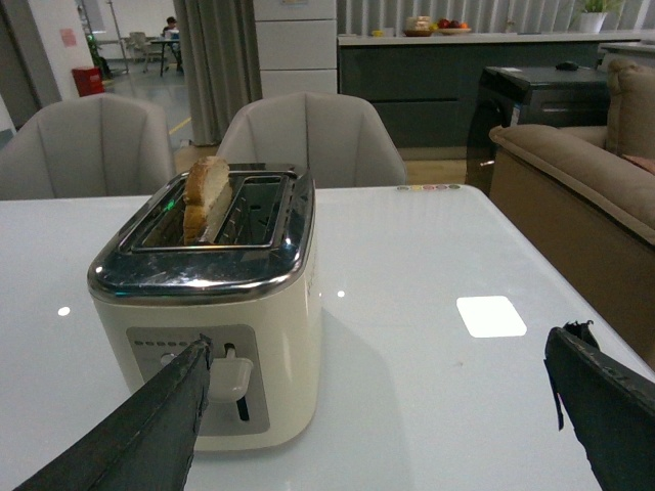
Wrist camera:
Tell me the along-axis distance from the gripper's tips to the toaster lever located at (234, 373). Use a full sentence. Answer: Counting only the direction the gripper points, the toaster lever located at (234, 373) is ahead of the jaw tips by 10.1 centimeters.
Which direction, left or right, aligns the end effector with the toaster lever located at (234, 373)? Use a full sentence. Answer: To bring the tool in line with the toaster lever located at (234, 373), nudge it left.
